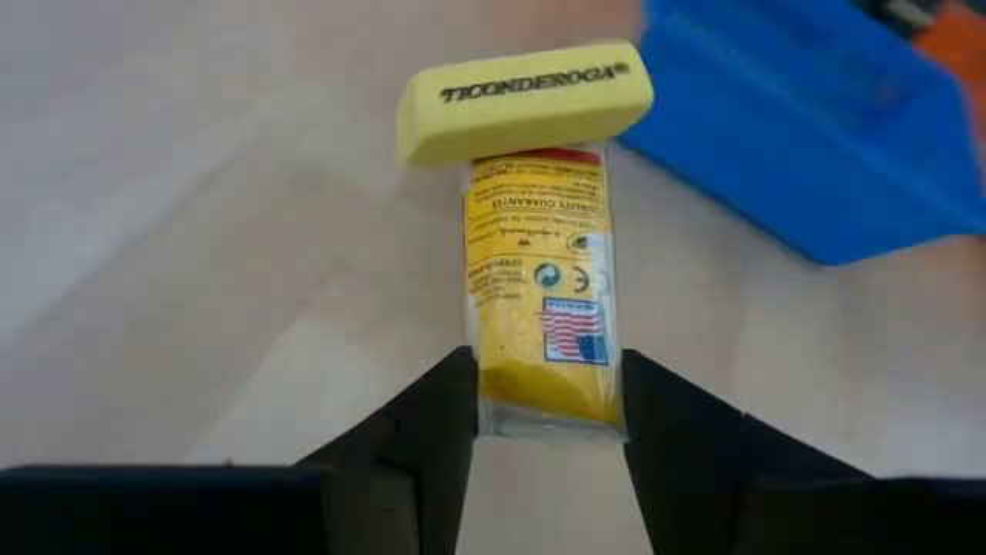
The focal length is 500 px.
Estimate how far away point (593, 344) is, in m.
0.107
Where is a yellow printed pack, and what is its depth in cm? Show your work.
Position in the image: (535, 199)
Edges: (530, 151), (550, 429)
Size in pixels = √((550 − 530)² + (429 − 151)²) = 279 px
Real size ≈ 6.4 cm
Distance from the camera = focal length × real size / size in pixels = 500 × 6.4 / 279 = 11.5 cm
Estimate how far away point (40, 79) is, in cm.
14.8
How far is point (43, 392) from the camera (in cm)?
11.3
